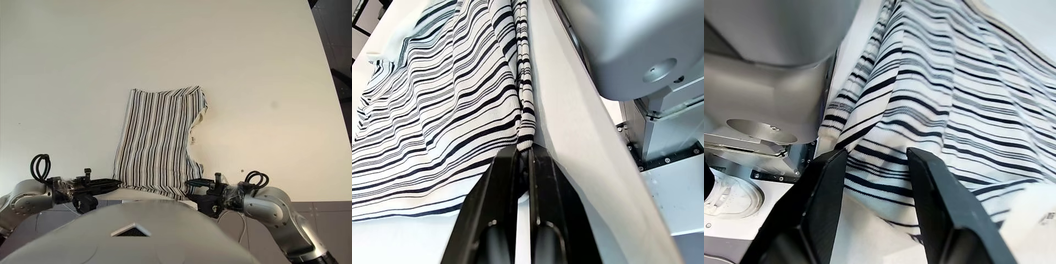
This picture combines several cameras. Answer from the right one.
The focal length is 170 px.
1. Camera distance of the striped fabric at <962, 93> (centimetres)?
15.3 centimetres
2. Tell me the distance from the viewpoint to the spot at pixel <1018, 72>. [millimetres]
199 millimetres
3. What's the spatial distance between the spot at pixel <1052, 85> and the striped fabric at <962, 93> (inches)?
6.4 inches
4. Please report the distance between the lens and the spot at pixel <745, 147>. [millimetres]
202 millimetres
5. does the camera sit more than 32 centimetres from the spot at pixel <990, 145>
No
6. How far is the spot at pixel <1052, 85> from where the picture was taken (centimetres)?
21.3 centimetres
